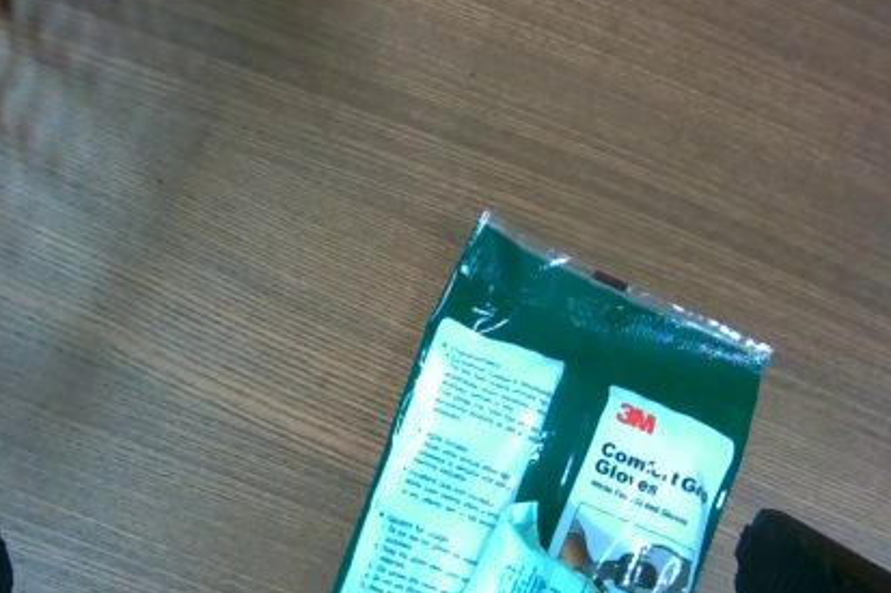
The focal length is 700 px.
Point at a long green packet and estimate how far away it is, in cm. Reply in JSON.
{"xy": [581, 393], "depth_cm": 27.1}
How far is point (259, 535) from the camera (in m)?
0.27
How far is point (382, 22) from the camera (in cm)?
30.5
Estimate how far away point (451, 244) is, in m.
0.29
